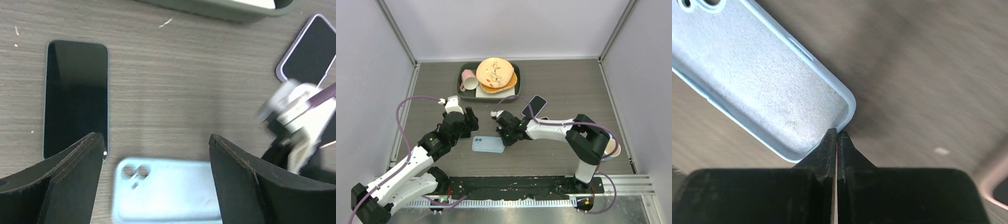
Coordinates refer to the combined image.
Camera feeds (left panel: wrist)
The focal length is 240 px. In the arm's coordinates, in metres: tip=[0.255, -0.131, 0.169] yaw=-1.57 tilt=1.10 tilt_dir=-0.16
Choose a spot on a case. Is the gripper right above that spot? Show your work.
Case: pixel (167, 199)
Where the gripper would land: (119, 150)
Error right in the image ~ 0.061 m
Error up in the image ~ -0.060 m
Image right, in the arm's axes = (cos(yaw), sin(yaw)) = (cos(-1.57), sin(-1.57)) = (0.001, -1.000)
Image up, in the arm's axes = (-sin(yaw), cos(yaw)) = (1.000, 0.001)
Move = error right * image right + error up * image up = 0.061 * (0.001, -1.000) + (-0.060) * (1.000, 0.001) = (-0.060, -0.061) m
New position = tip + move = (0.255, -0.131) + (-0.060, -0.061) = (0.195, -0.192) m
Distance to move = sqrt((-0.060)**2 + (-0.061)**2) = 0.086 m
Lined up (within 0.02 m)? 0.086 >= 0.02, so no
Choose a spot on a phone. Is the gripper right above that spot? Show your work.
Phone: pixel (76, 98)
Where the gripper would land: (119, 150)
Error right in the image ~ -0.053 m
Error up in the image ~ 0.058 m
Image right, in the arm's axes = (cos(yaw), sin(yaw)) = (cos(-1.57), sin(-1.57)) = (0.001, -1.000)
Image up, in the arm's axes = (-sin(yaw), cos(yaw)) = (1.000, 0.001)
Move = error right * image right + error up * image up = -0.053 * (0.001, -1.000) + 0.058 * (1.000, 0.001) = (0.058, 0.053) m
New position = tip + move = (0.255, -0.131) + (0.058, 0.053) = (0.313, -0.078) m
Distance to move = sqrt(0.058**2 + 0.053**2) = 0.079 m
Lined up (within 0.02 m)? 0.079 >= 0.02, so no
